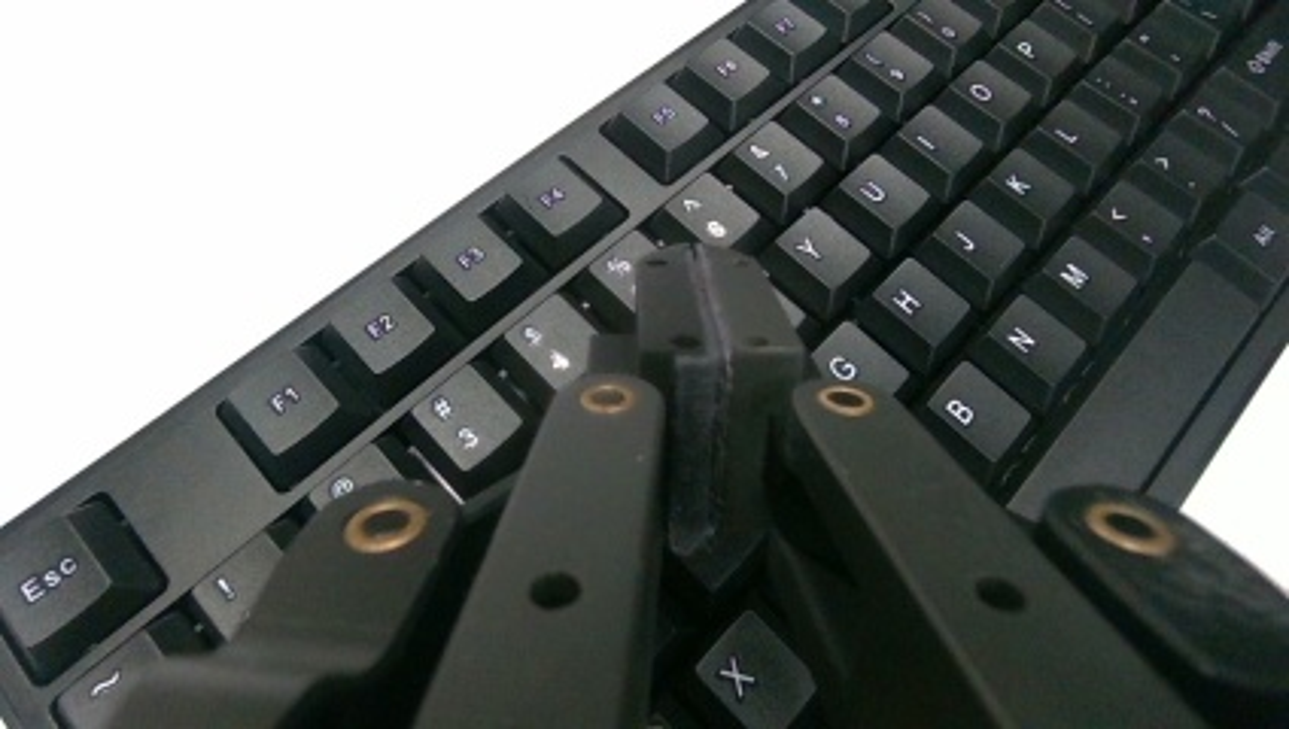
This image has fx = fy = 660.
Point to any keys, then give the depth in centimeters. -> 895,229, 12cm
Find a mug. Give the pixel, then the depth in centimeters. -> not found
